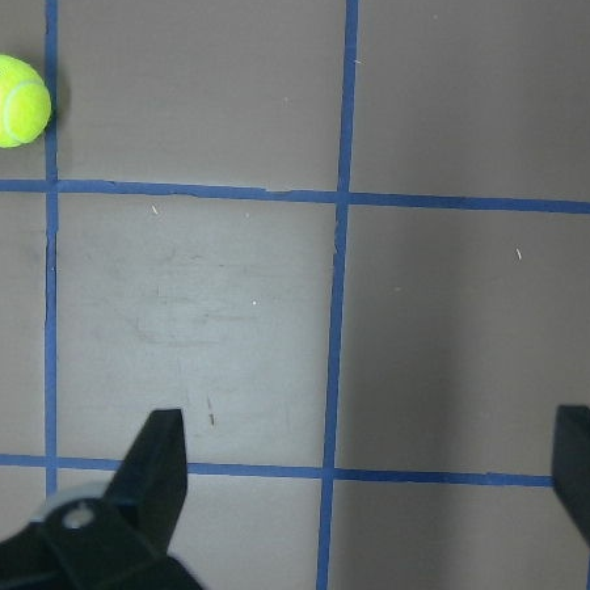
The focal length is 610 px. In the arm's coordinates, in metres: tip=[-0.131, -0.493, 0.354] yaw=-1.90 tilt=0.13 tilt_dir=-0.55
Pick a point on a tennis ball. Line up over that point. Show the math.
Tennis ball: pixel (3, 100)
Going straight down, the gripper lands at: (336, 284)
Gap right in the picture ≈ -0.240 m
Gap up in the picture ≈ 0.143 m
Picture right, in the arm's axes = (cos(yaw), sin(yaw)) = (cos(-1.90), sin(-1.90)) = (-0.323, -0.946)
Picture up, in the arm's axes = (-sin(yaw), cos(yaw)) = (0.946, -0.323)
Move = gap right * picture right + gap up * picture up = -0.240 * (-0.323, -0.946) + 0.143 * (0.946, -0.323) = (0.213, 0.181) m
New position = tip + move = (-0.131, -0.493) + (0.213, 0.181) = (0.082, -0.312) m
Length of the move = sqrt(0.213^2 + 0.181^2) = 0.280 m
Lined up to begin with (within 0.02 m)? 0.280 >= 0.02, so no
